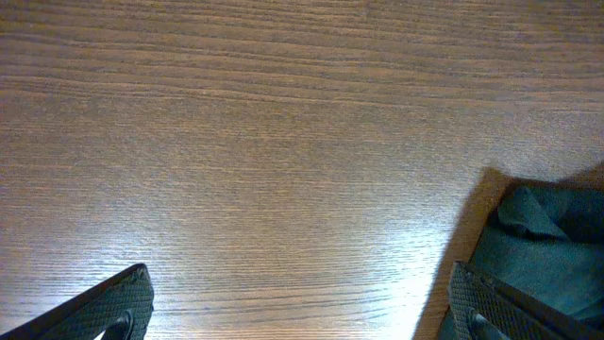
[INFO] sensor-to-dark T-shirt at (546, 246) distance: 223 mm
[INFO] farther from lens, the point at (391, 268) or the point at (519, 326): the point at (391, 268)
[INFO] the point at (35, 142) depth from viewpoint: 192 mm
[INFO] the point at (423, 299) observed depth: 244 mm
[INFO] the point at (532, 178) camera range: 221 mm
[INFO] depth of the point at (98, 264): 218 mm
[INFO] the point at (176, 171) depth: 203 mm
